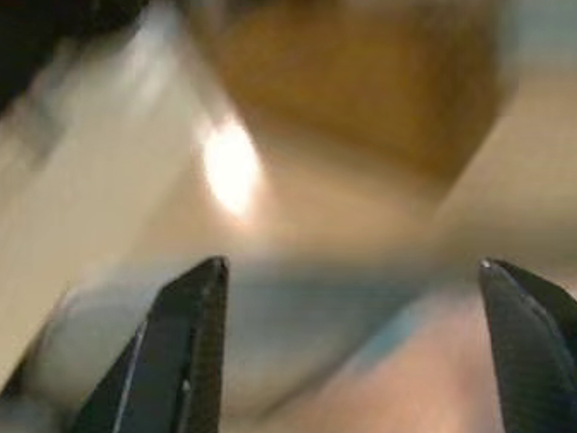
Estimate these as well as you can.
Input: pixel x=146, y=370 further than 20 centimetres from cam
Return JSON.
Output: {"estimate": false}
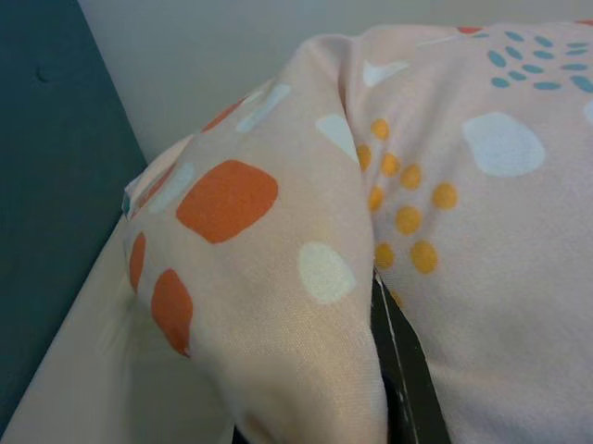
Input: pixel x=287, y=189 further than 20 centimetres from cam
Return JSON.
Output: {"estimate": false}
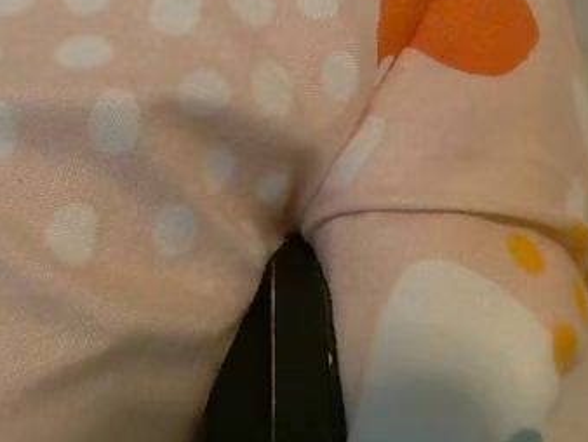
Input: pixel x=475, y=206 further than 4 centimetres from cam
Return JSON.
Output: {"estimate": true}
